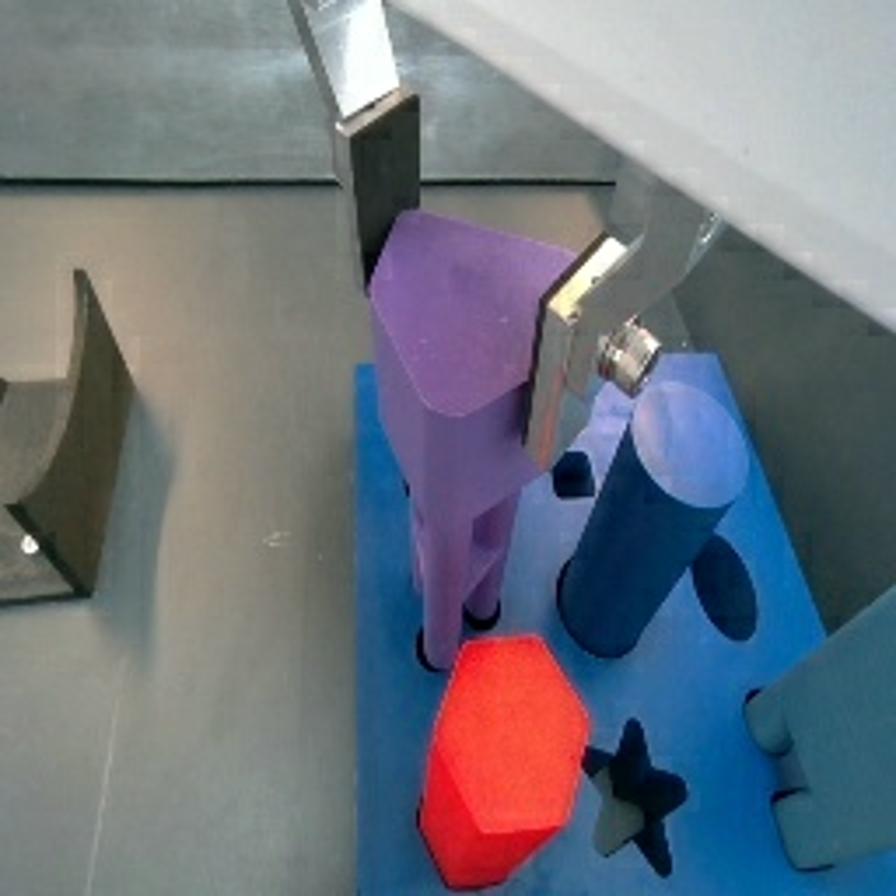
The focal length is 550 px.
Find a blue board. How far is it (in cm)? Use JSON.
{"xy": [687, 684], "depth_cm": 25.1}
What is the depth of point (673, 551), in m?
0.191
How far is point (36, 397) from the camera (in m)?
0.352
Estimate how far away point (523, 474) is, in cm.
15.5
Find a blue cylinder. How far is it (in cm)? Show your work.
Position in the image: (680, 463)
Endpoints: (598, 501), (697, 544)
Size in the image = sqrt((697 - 598)^2 + (544 - 501)^2) = 108 px
True size: about 3.7 cm
Distance = focal length * true size / size in the image = 550 * 3.7 / 108 = 18.8 cm
